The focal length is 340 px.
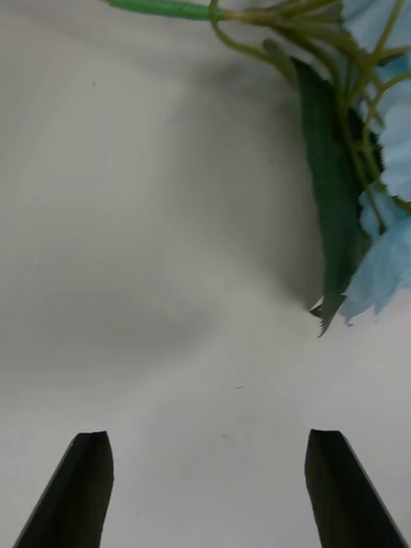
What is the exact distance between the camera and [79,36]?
0.114 metres

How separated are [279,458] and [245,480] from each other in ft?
0.076

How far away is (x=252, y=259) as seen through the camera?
5.77 inches

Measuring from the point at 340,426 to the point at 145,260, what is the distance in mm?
139

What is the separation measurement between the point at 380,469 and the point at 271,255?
0.152 m

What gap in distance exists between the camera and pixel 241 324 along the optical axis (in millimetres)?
156

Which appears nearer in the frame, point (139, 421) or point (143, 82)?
point (143, 82)

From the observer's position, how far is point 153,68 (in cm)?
12.0

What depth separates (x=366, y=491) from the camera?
0.081 metres

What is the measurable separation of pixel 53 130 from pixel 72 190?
2.2 centimetres

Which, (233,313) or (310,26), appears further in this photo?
(233,313)

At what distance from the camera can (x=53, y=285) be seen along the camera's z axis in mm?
140

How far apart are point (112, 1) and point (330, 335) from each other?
15.9 centimetres

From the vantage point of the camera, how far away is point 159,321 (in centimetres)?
15.0

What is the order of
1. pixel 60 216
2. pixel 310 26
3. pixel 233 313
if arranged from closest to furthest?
pixel 310 26 < pixel 60 216 < pixel 233 313

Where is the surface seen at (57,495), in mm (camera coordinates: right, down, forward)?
(-35, 54, 82)

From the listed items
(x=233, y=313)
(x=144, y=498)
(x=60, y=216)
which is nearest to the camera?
(x=60, y=216)

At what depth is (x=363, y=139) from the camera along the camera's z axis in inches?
4.18

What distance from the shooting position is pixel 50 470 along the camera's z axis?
168 mm

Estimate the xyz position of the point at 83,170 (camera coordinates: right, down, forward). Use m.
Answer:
(-0.045, -0.040, 0.128)

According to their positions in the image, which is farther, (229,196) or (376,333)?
(376,333)

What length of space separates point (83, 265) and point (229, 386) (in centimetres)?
9.0

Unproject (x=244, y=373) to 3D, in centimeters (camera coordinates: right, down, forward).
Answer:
(2.1, 4.8, 16.4)
